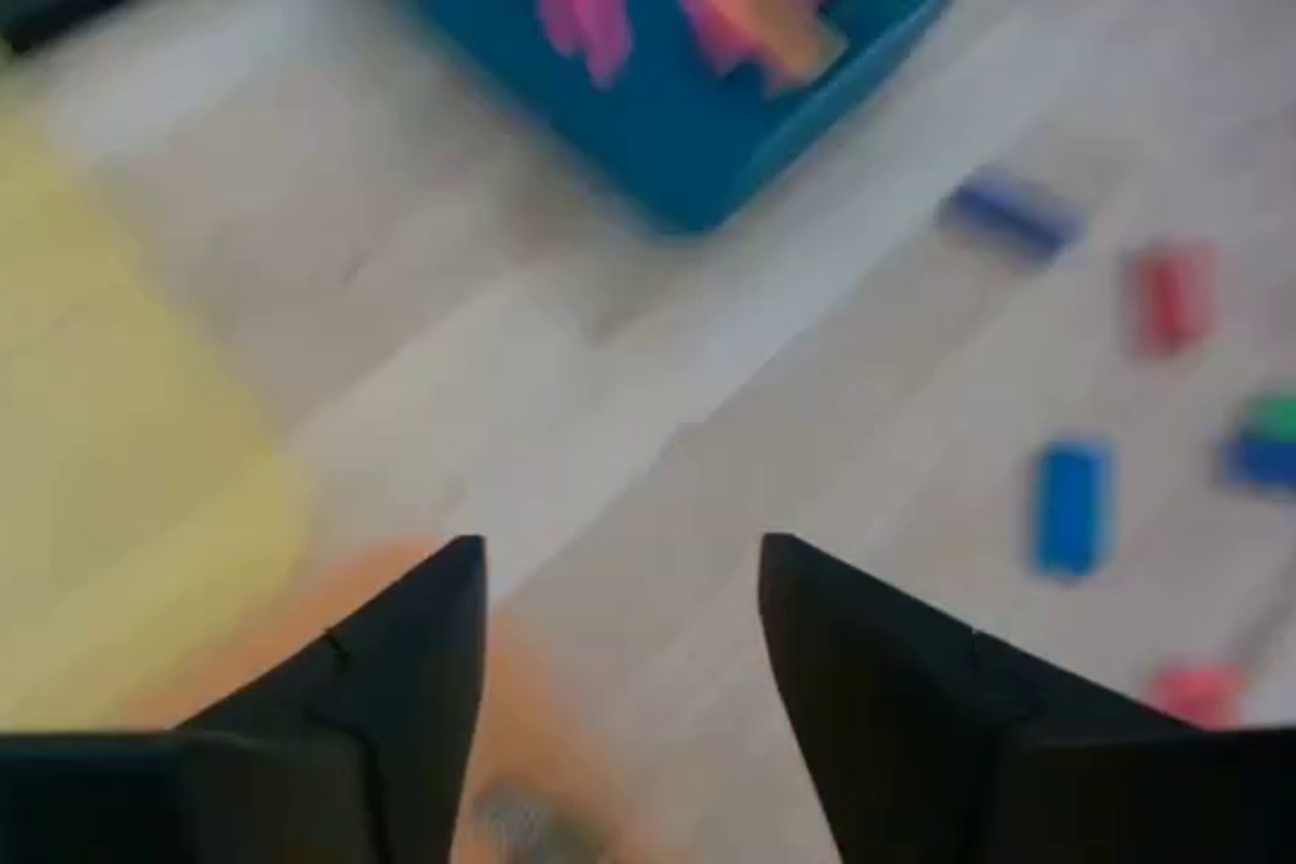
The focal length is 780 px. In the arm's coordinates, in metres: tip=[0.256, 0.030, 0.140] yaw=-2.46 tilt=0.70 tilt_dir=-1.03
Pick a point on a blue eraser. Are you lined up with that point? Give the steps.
Blue eraser: pixel (1074, 459)
Spot straight below the gripper: (535, 656)
Error right in the picture ~ 0.202 m
Error up in the picture ~ 0.071 m
Picture right, in the arm's axes = (cos(yaw), sin(yaw)) = (cos(-2.46), sin(-2.46)) = (-0.777, -0.630)
Picture up, in the arm's axes = (-sin(yaw), cos(yaw)) = (0.630, -0.777)
Move = error right * picture right + error up * picture up = 0.202 * (-0.777, -0.630) + 0.071 * (0.630, -0.777) = (-0.112, -0.182) m
New position = tip + move = (0.256, 0.030) + (-0.112, -0.182) = (0.144, -0.152) m
Distance to move = sqrt((-0.112)**2 + (-0.182)**2) = 0.214 m
Lined up (within 0.02 m)? 0.214 >= 0.02, so no
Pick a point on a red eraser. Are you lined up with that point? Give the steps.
Red eraser: pixel (1177, 267)
Spot straight below the gripper: (535, 656)
Error right in the picture ~ 0.275 m
Error up in the picture ~ 0.162 m
Picture right, in the arm's axes = (cos(yaw), sin(yaw)) = (cos(-2.46), sin(-2.46)) = (-0.777, -0.630)
Picture up, in the arm's axes = (-sin(yaw), cos(yaw)) = (0.630, -0.777)
Move = error right * picture right + error up * picture up = 0.275 * (-0.777, -0.630) + 0.162 * (0.630, -0.777) = (-0.112, -0.299) m
New position = tip + move = (0.256, 0.030) + (-0.112, -0.299) = (0.144, -0.269) m
Distance to move = sqrt((-0.112)**2 + (-0.299)**2) = 0.319 m
Lined up (within 0.02 m)? 0.319 >= 0.02, so no
